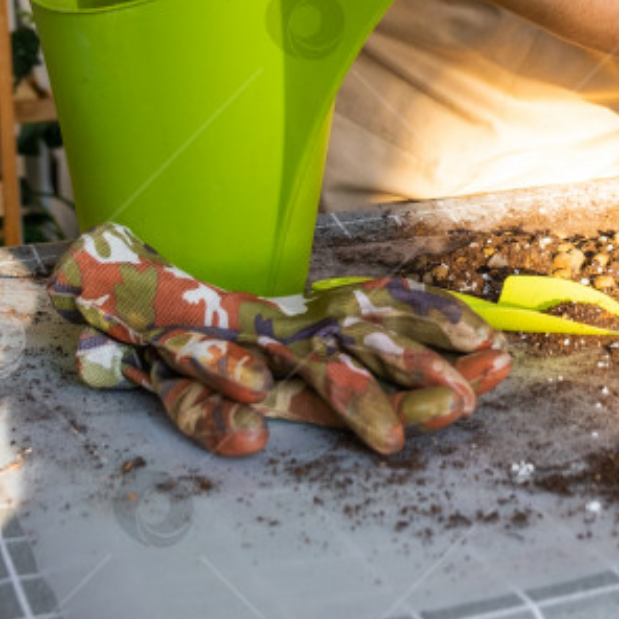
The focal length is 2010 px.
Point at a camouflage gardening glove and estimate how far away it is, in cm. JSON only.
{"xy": [274, 350], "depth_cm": 101.0}
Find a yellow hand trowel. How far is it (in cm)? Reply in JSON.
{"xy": [528, 302], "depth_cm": 115.7}
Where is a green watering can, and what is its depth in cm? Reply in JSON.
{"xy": [218, 63], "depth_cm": 107.8}
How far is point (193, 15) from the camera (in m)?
1.06
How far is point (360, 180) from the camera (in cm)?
155.7
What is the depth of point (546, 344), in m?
1.11
